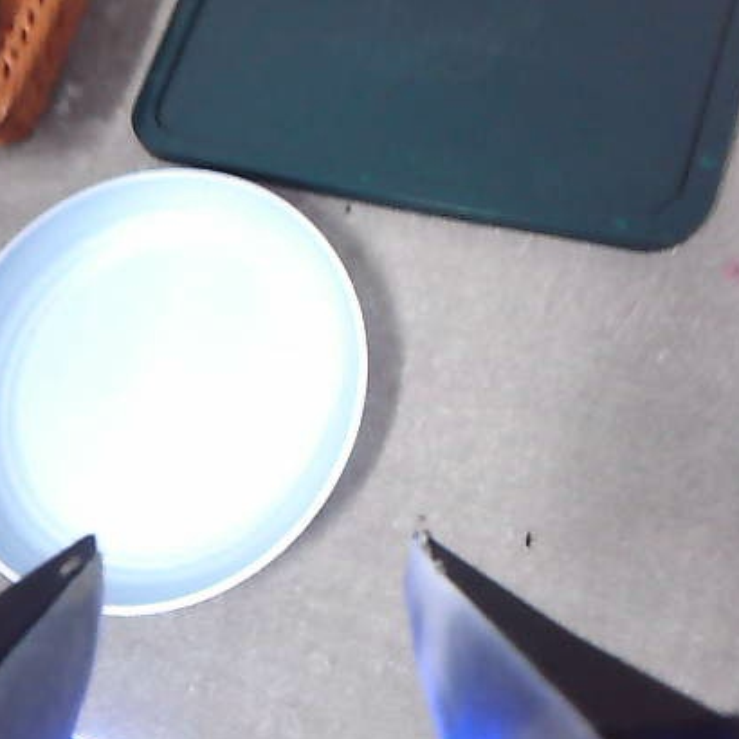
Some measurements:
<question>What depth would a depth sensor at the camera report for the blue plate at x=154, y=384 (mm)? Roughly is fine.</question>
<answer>Approximately 372 millimetres</answer>
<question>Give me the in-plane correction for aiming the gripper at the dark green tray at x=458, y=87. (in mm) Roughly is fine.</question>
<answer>92 millimetres to the right and 71 millimetres up</answer>
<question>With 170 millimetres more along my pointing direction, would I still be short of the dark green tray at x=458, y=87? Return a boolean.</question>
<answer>True</answer>
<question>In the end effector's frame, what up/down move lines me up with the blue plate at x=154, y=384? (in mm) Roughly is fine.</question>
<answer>56 millimetres down</answer>
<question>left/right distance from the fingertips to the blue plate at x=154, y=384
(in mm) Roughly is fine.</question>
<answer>46 millimetres to the left</answer>
